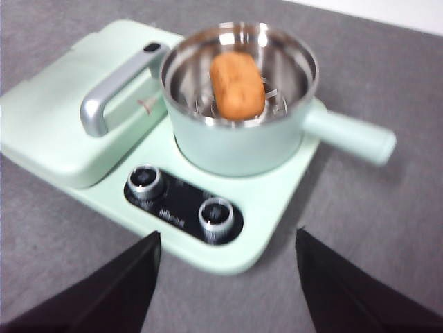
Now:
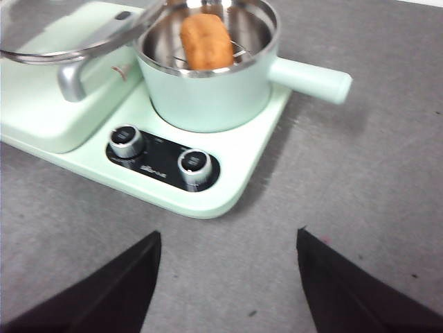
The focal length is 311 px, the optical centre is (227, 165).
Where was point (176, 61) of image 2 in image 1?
[203, 98]
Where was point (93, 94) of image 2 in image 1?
[115, 129]
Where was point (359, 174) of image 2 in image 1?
[394, 233]
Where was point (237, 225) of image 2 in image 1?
[256, 280]
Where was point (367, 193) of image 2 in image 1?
[402, 257]
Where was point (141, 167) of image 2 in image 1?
[160, 211]
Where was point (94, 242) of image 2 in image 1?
hidden
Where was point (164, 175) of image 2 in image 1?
[182, 223]
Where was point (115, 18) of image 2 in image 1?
[144, 49]
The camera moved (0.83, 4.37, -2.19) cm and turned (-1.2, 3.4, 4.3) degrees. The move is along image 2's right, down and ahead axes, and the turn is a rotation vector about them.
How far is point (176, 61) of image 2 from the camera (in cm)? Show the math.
Same point in image 1: (203, 98)
Lens distortion: small
Corrected for the turn = (203, 98) rotated by (1.2, -3.4, -4.3) degrees = (179, 93)
Parallax in y = 93 - 61 = 32 px
Pixels from centre = 93 - 165 = -72 px
Depth = (focal length × move down - pixels from centre × move ahead) / parallax = (311 × 4.37 - (-72) × (-2.19)) / 32 = (1359.07 - 157.68) / 32 = 1201.39 / 32 = 37.5 cm
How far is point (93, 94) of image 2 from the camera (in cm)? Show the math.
Same point in image 1: (115, 129)
Lens distortion: small
Corrected for the turn = (115, 129) rotated by (1.2, -3.4, -4.3) degrees = (91, 131)
Parallax in y = 131 - 94 = 37 px
Pixels from centre = 131 - 165 = -34 px
Depth = (focal length × move down - pixels from centre × move ahead) / parallax = (311 × 4.37 - (-34) × (-2.19)) / 37 = (1359.07 - 74.46) / 37 = 1284.61 / 37 = 34.7 cm
